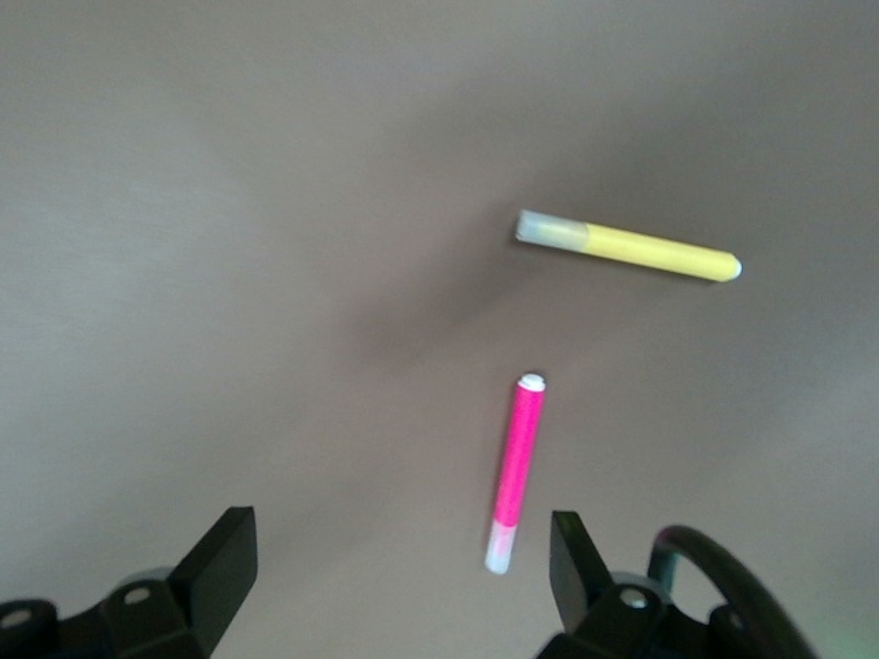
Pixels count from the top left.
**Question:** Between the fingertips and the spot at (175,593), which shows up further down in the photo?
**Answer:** the spot at (175,593)

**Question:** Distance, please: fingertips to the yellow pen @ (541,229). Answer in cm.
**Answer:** 17.2

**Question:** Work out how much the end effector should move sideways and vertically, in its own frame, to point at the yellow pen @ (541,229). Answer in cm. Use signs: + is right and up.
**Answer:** 6.4, 9.9

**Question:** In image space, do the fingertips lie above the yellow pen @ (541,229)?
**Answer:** no

